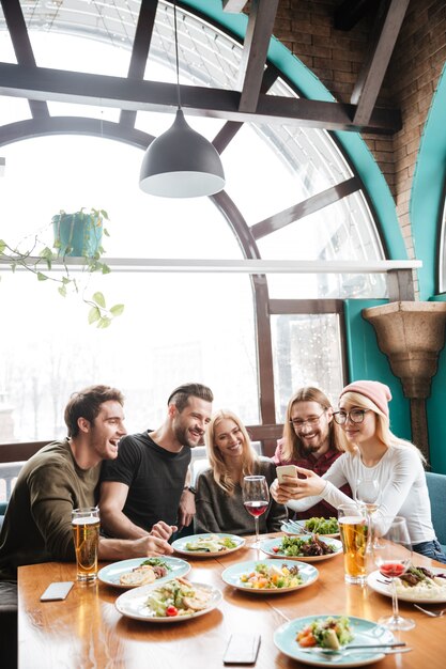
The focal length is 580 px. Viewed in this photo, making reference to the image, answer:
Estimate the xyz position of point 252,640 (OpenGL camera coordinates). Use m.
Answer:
(0.06, -0.65, -1.25)

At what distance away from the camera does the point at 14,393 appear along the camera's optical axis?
3598mm

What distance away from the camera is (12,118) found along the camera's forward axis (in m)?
3.68

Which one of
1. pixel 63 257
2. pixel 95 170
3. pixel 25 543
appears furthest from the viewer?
pixel 95 170

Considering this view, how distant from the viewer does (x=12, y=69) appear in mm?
3000

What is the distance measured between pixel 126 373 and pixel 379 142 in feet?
8.40

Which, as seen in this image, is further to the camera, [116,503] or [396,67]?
[396,67]

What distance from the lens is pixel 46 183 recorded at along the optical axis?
376 cm

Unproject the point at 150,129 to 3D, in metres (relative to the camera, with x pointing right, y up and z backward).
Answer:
(-0.50, 1.40, -3.98)

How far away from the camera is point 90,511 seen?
1.75 m

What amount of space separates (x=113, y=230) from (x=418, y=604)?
10.0 ft

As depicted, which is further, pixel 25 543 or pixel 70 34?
pixel 70 34

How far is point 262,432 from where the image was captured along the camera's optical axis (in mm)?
4016

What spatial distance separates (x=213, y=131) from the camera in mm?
4129

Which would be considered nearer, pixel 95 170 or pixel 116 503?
pixel 116 503

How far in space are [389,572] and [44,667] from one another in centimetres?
77

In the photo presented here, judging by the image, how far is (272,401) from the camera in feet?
13.4

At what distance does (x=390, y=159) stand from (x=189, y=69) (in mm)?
1638

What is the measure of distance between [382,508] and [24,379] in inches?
93.1

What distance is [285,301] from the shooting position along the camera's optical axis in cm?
421

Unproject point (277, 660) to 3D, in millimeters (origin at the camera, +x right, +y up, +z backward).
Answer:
(109, -655, -1172)

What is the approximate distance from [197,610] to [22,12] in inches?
150

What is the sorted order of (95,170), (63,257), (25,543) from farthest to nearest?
1. (95,170)
2. (63,257)
3. (25,543)
